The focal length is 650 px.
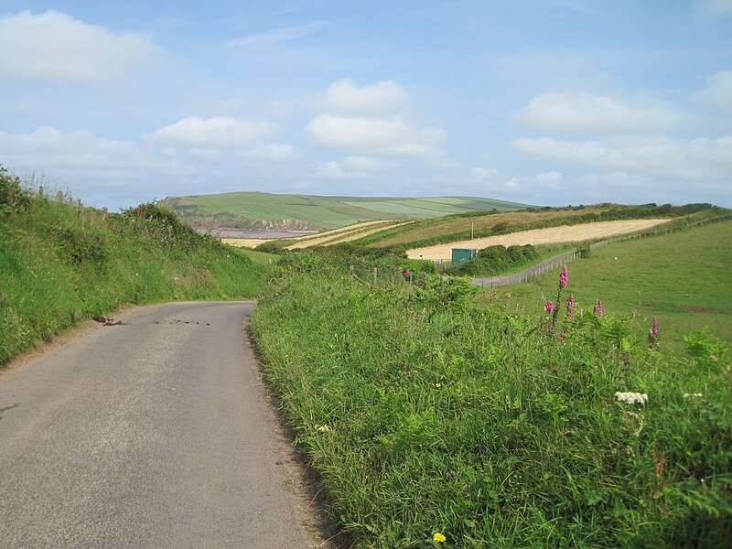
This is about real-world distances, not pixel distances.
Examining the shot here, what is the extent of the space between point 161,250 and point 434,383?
23.3 m

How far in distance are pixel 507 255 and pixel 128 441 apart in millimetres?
52973

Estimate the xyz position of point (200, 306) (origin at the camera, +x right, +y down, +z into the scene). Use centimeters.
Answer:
(-557, 110, 2178)

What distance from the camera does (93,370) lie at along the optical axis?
9.30 m

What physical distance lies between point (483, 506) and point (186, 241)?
28.9 m

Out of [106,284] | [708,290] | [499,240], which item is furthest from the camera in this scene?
[499,240]

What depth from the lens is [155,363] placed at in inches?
396

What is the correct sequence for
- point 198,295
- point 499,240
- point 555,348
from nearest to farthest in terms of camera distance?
1. point 555,348
2. point 198,295
3. point 499,240

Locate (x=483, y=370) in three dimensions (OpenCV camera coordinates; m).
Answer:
(1.10, 0.89, 6.02)

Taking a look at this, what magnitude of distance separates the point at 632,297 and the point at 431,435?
32332 millimetres

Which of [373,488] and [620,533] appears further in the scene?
[373,488]

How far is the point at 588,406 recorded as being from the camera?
14.5 feet

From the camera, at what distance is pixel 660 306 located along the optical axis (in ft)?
104

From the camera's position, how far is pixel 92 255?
17391 millimetres

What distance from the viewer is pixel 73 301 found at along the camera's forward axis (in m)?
13.6

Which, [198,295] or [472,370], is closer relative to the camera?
[472,370]

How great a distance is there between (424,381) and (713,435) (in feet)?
10.1

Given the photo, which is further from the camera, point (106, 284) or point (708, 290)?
point (708, 290)

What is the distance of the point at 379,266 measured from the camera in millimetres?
28453

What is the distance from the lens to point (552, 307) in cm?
807

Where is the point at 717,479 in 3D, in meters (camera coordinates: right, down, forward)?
(1.78, 1.04, 3.27)

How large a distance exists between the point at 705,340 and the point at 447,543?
2.54m

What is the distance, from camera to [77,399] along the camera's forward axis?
765 cm
